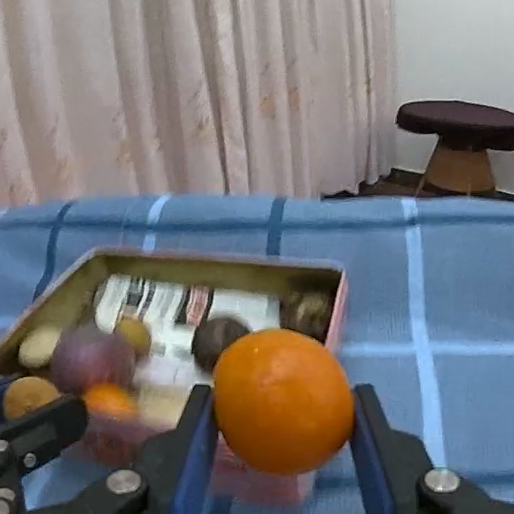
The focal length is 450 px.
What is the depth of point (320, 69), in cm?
187.8
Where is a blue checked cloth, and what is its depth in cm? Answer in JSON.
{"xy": [510, 370], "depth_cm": 25.6}
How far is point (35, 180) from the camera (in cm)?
105.7
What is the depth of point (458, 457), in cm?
20.6
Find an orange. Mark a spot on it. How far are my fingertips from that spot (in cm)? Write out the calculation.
Where the fingertips would meet: pixel (282, 408), depth ~ 12.9 cm
Orange: pixel (283, 403), depth ~ 10.0 cm
Ahead = object depth - fingertip depth = 10.0 - 12.9 = -2.9 cm
Right of the fingertips ~ 0.0 cm
Down from the fingertips ~ -1.0 cm
Straight-line distance = sqrt(ahead**2 + right**2 + down**2) = sqrt((-2.9)**2 + 0.0**2 + (-1.0)**2) = 3.1 cm
